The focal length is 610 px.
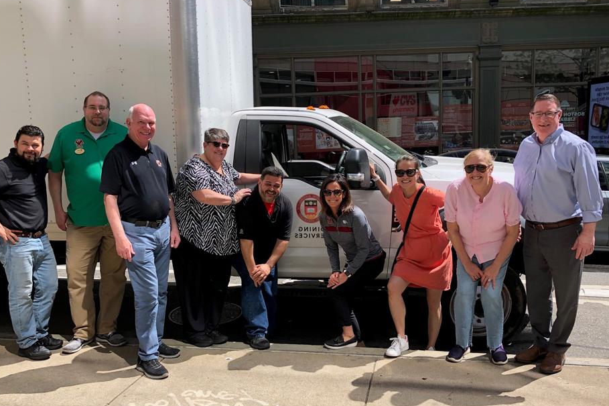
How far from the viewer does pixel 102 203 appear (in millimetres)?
4806

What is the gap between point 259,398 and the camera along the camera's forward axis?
13.1 feet

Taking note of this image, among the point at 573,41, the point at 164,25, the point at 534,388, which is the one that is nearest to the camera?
the point at 534,388

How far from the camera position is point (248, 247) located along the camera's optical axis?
4865 mm

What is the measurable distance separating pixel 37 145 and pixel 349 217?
2.42m

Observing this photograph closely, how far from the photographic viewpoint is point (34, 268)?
4.76 meters

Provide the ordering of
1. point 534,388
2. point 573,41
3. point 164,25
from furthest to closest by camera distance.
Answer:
point 573,41 → point 164,25 → point 534,388

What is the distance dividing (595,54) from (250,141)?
14141 millimetres

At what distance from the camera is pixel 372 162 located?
16.7 ft

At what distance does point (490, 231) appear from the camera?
170 inches

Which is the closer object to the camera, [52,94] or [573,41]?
[52,94]

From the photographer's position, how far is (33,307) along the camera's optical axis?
4813 mm

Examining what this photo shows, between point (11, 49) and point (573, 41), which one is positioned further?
point (573, 41)

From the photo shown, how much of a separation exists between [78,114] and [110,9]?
2.85ft

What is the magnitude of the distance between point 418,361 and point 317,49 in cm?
1310

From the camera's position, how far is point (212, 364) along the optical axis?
457cm

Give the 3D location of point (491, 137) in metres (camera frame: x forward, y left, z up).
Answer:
(16.52, -5.02, 1.74)

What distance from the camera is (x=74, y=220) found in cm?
483

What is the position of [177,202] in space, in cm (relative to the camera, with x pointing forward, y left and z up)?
(486, 101, 1)

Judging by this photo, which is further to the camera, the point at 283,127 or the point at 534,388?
the point at 283,127

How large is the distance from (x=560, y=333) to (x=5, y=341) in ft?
14.4

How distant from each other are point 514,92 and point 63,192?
14.1 meters

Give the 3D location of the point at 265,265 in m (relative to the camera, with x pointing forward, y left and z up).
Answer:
(4.89, 0.31, -0.50)
